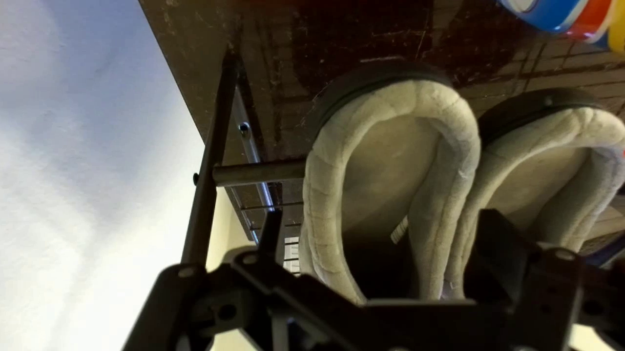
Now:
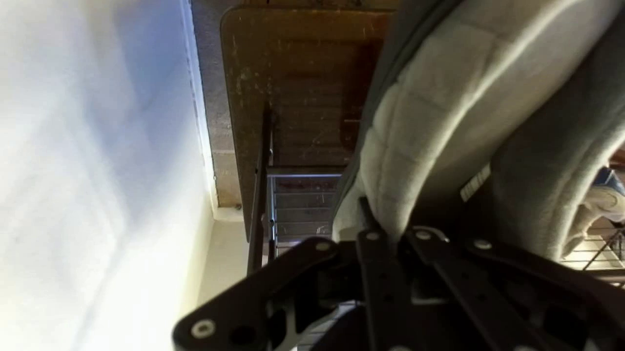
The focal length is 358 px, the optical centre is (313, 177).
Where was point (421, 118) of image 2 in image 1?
moved
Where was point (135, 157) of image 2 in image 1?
[93, 139]
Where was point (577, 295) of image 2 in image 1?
on the gripper
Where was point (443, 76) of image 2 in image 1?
moved
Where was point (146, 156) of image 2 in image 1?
[113, 135]
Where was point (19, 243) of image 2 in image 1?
out of view
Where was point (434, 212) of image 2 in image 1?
moved
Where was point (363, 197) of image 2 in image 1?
on the gripper
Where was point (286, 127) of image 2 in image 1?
[265, 84]
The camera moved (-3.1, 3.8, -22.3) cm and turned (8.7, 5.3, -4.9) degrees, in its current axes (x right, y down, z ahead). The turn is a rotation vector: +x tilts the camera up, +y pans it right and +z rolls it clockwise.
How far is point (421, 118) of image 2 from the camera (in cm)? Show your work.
Same point in image 1: it moved, so can't triangulate
Depth by eye ≈ 9.8 cm
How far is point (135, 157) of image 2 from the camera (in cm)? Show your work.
Same point in image 1: (93, 139)
Lens distortion: small
Without the rotation = (93, 139) rotated by (-8.7, -5.3, 4.9) degrees = (49, 172)
Parallax in x = 49 − 135 = -86 px
Pixels from centre = 49 − 313 = -264 px
Depth = (focal length × move right − pixels from centre × move ahead) / parallax = (358 × (-3.1) − (-264) × (-22.3)) / (-86) = (-1109.8 − 5887.2) / (-86) = -6997 / (-86) = 81.4 cm
